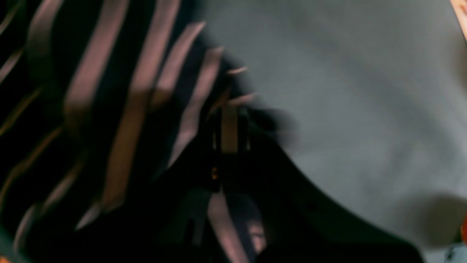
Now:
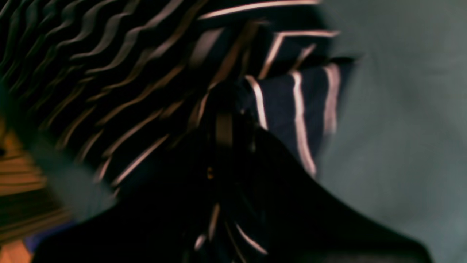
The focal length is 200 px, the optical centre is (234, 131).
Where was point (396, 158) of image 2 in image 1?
[305, 94]
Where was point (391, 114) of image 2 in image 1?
[296, 45]
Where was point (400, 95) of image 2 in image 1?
[303, 21]
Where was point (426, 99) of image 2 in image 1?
[330, 23]
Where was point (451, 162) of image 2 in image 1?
[359, 89]
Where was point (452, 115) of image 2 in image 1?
[356, 38]
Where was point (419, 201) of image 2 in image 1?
[331, 135]
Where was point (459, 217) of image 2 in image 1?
[369, 142]
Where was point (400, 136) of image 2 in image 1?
[308, 69]
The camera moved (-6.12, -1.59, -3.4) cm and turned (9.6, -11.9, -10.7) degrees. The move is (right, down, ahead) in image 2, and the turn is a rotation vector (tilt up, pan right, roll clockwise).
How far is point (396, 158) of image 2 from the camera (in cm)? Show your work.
In image 1: (305, 94)
Lens distortion: small
Without the rotation = (305, 94) rotated by (-9.6, 11.9, 10.7) degrees = (358, 145)
Parallax in x = 358 - 396 = -38 px
Pixels from centre = 358 - 234 = 124 px
Depth = (focal length * move right - pixels from centre * move ahead) / parallax = (200 * (-6.12) - 124 * (-3.4)) / (-38) = (-1224 - (-421.6)) / (-38) = -802.4 / (-38) = 21.1 cm
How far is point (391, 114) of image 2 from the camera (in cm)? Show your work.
In image 1: (296, 45)
Lens distortion: small
Without the rotation = (296, 45) rotated by (-9.6, 11.9, 10.7) degrees = (353, 93)
Parallax in x = 353 - 391 = -38 px
Pixels from centre = 353 - 234 = 119 px
Depth = (focal length * move right - pixels from centre * move ahead) / parallax = (200 * (-6.12) - 119 * (-3.4)) / (-38) = (-1224 - (-404.6)) / (-38) = -819.4 / (-38) = 21.6 cm
